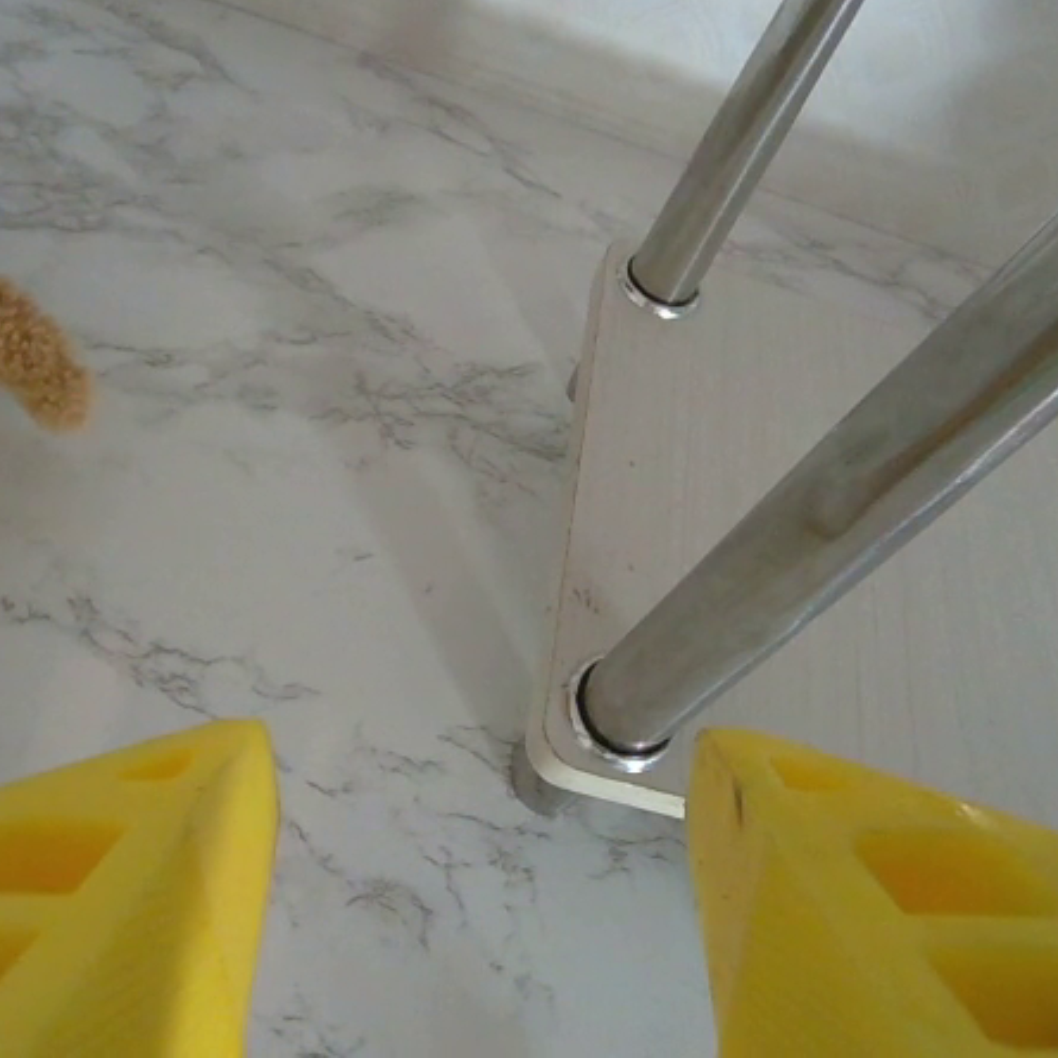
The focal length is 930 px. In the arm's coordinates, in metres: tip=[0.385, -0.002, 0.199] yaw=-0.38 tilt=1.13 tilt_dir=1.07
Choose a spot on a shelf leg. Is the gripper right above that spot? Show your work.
Shelf leg: at (769, 84)
Going straight down, the gripper lands at: (298, 979)
Offset right in the picture ≈ 0.087 m
Offset up in the picture ≈ 0.208 m
Picture right, in the arm's axes = (cos(yaw), sin(yaw)) = (cos(-0.38), sin(-0.38)) = (0.929, -0.371)
Picture up, in the arm's axes = (-sin(yaw), cos(yaw)) = (0.371, 0.929)
Move = offset right · picture right + offset up · picture up = 0.087 · (0.929, -0.371) + 0.208 · (0.371, 0.929) = (0.158, 0.161) m
Goal = tip + move = (0.385, -0.002) + (0.158, 0.161) = (0.543, 0.159) m
Length of the move = √(0.158² + 0.161²) = 0.226 m
Lined up (within 0.02 m)? 0.226 ≥ 0.02, so no
